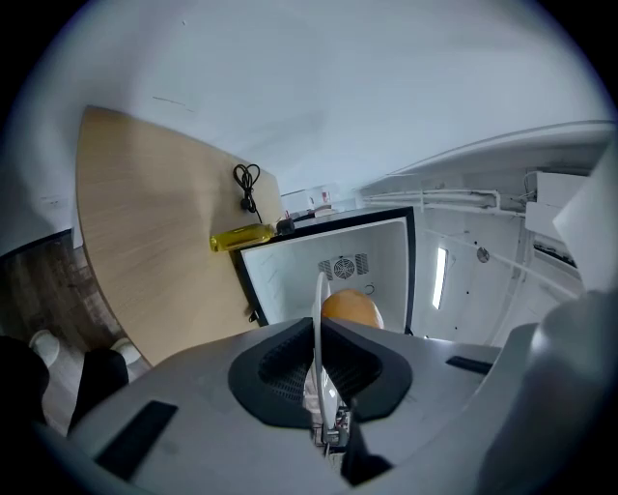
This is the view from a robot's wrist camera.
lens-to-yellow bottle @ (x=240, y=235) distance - 281 millimeters
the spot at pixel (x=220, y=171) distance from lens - 351 millimeters
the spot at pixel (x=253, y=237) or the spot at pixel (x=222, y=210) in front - the spot at pixel (x=253, y=237)
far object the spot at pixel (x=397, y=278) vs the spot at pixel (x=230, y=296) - the spot at pixel (x=397, y=278)
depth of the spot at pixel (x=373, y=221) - 296 millimeters
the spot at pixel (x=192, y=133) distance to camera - 231 millimeters
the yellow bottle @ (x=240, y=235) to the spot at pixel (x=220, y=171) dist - 232 millimeters
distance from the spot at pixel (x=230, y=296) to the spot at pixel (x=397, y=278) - 441 millimeters
